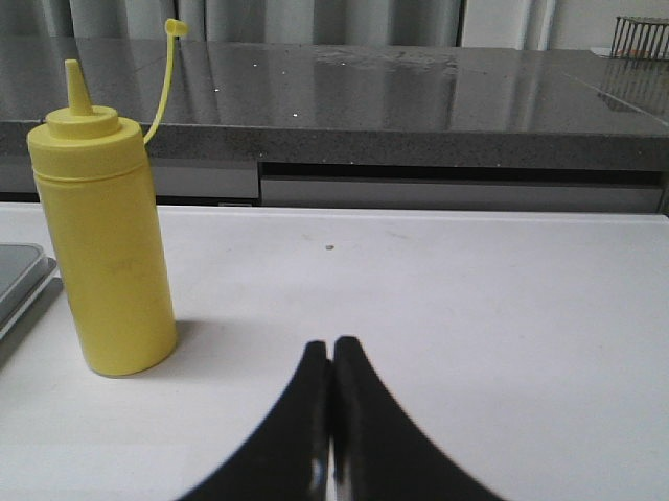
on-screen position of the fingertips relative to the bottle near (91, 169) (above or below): below
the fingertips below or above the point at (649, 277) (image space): below
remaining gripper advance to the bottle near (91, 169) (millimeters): 180
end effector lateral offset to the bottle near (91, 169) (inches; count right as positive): -5
